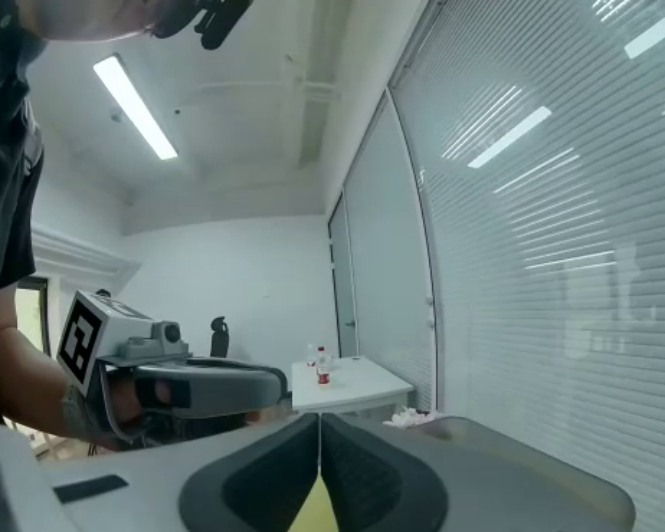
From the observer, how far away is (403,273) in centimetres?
111.4

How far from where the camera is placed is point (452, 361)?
0.740m

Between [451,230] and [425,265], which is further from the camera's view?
[425,265]

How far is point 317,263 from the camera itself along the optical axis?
2918 millimetres

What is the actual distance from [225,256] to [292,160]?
167.2 centimetres

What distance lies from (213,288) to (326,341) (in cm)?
163.7

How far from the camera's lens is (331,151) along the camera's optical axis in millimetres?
2434

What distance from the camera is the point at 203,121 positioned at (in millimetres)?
2146

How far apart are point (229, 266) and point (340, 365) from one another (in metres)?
2.021

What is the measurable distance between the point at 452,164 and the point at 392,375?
107.7 cm

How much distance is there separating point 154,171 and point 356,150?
113.48 inches

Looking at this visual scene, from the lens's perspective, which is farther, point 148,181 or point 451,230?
point 148,181

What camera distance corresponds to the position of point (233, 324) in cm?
254.3

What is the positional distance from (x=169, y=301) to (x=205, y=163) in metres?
2.004

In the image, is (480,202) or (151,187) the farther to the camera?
(151,187)

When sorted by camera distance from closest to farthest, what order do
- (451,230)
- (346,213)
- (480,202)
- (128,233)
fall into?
1. (480,202)
2. (451,230)
3. (346,213)
4. (128,233)

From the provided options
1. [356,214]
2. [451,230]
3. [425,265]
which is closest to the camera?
[451,230]

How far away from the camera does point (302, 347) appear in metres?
2.640

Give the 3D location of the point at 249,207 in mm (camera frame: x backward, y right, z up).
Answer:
(-2922, -1131, 835)

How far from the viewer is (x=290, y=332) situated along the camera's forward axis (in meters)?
2.652

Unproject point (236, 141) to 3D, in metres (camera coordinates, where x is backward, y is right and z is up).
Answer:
(-2.606, -1.213, 1.675)

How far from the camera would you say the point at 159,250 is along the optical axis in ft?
8.395

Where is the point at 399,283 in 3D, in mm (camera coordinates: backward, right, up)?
(-1155, 362, -91)
